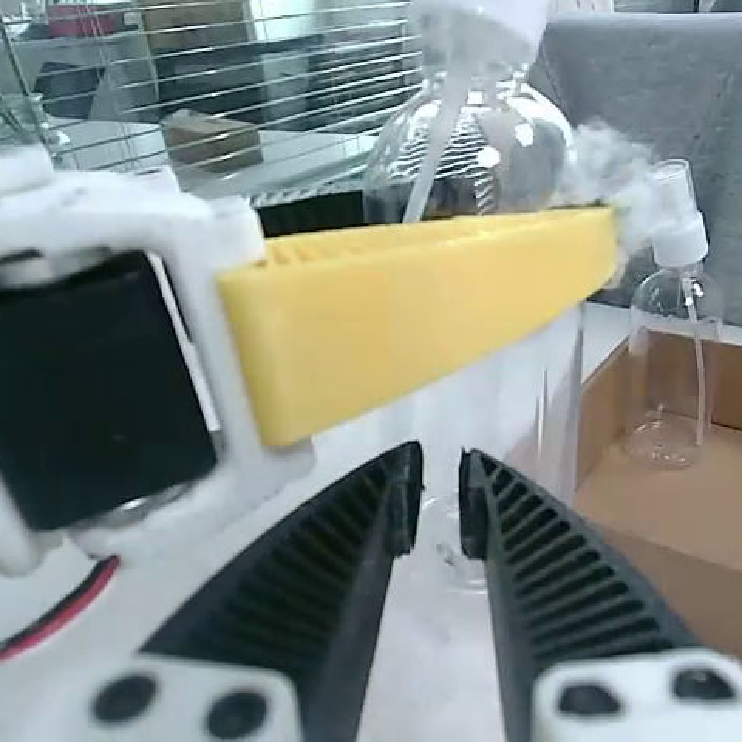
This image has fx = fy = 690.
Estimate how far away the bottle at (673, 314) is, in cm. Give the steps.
Real size ≈ 4.0 cm
Opposite edges: (630, 311), (721, 318)
Size in the image = √((721 − 630)² + (318 − 311)²) = 91 px
Distance from the camera = focal length × real size ÷ size in the image = 690 × 4.0 ÷ 91 = 30.3 cm
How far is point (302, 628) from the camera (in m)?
0.089
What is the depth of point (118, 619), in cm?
29.0
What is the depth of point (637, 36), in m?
0.445
